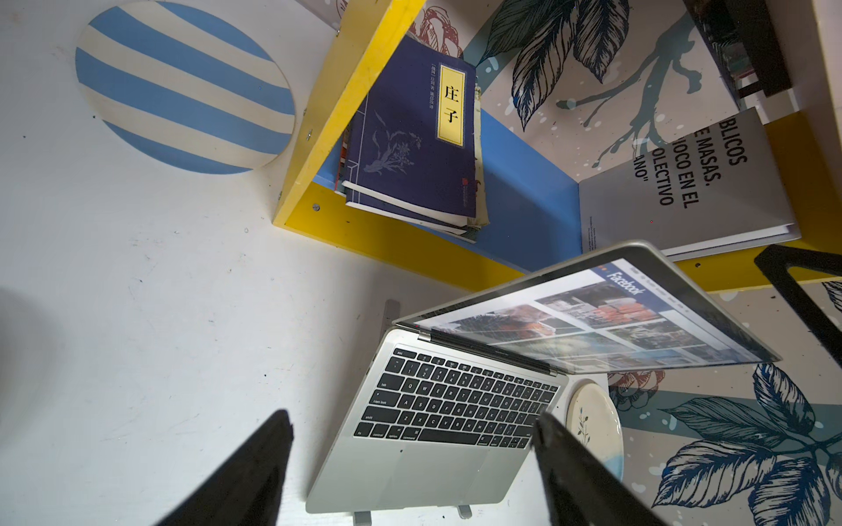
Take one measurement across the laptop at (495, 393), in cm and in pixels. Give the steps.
Physical size ≈ 34.2 cm
Edges: (329, 452), (726, 313)
Apparent size = √((726 − 329)² + (452 − 313)²) = 421 px
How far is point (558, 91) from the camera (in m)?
0.603
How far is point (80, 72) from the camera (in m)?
0.287
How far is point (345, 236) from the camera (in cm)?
40.4
